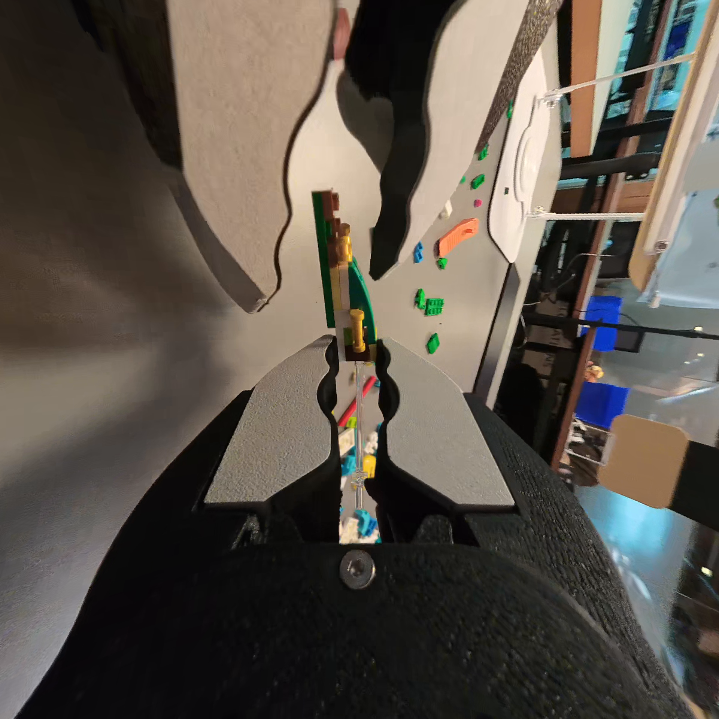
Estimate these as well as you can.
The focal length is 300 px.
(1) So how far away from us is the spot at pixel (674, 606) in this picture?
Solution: 104.2 inches
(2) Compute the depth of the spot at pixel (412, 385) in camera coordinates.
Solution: 3.7 inches
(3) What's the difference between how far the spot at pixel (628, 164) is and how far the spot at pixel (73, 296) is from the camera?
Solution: 18.1 inches
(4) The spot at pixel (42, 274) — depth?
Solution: 3.6 inches
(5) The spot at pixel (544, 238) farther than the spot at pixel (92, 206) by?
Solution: 98.1 inches
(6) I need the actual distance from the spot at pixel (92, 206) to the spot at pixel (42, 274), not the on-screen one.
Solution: 1.0 inches
